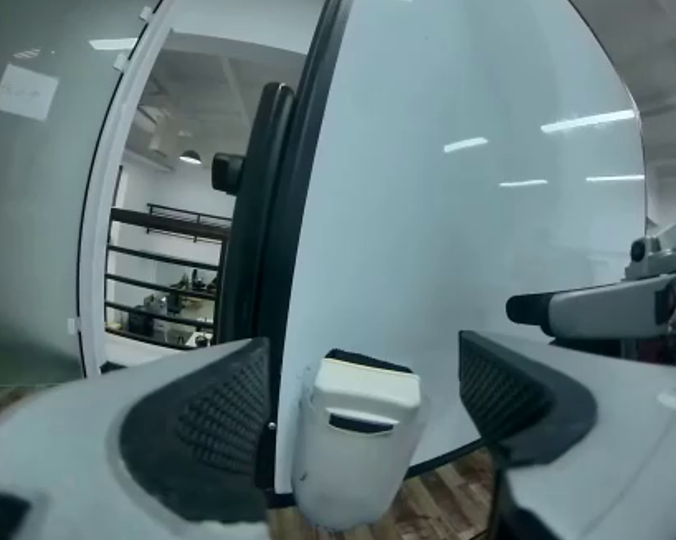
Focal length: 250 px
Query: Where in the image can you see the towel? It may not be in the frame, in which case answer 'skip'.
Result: skip
Query: Do you see an eraser anywhere? Write 1 for yes and 0 for no.
Result: 1
